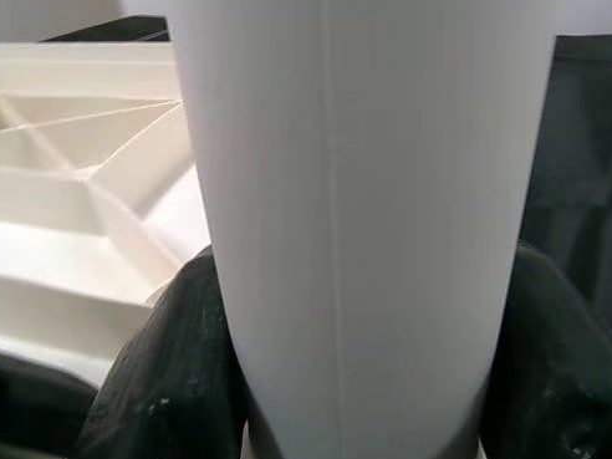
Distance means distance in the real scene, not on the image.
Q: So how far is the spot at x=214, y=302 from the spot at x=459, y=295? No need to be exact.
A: Approximately 3 cm
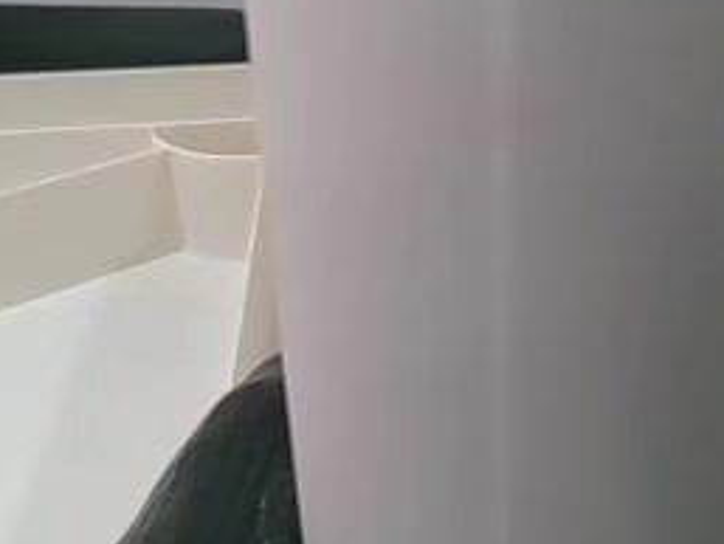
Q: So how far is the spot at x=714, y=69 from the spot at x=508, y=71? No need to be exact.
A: Approximately 1 cm
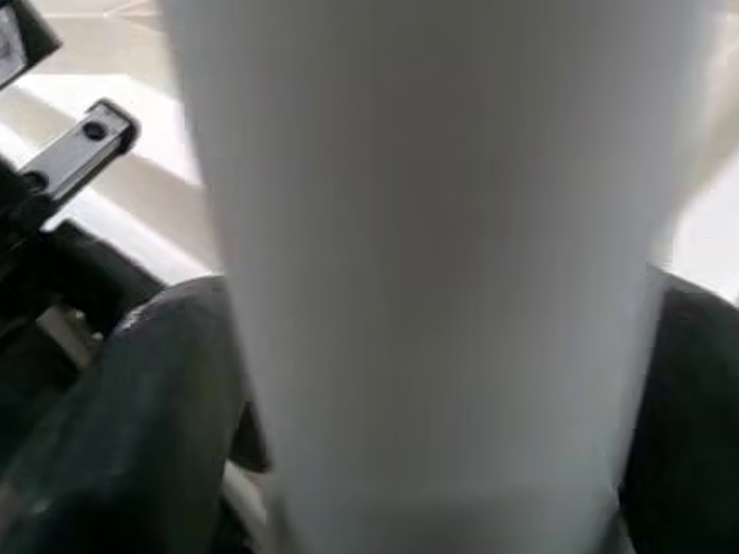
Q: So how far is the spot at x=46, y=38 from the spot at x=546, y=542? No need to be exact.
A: Approximately 9 cm
